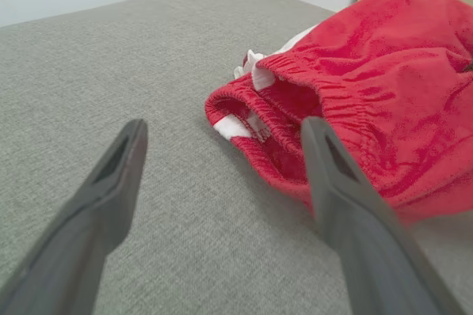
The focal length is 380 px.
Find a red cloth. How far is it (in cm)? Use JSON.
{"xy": [461, 147], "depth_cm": 17.3}
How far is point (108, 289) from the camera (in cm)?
14.5
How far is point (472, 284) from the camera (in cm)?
18.1
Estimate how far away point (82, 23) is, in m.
0.361
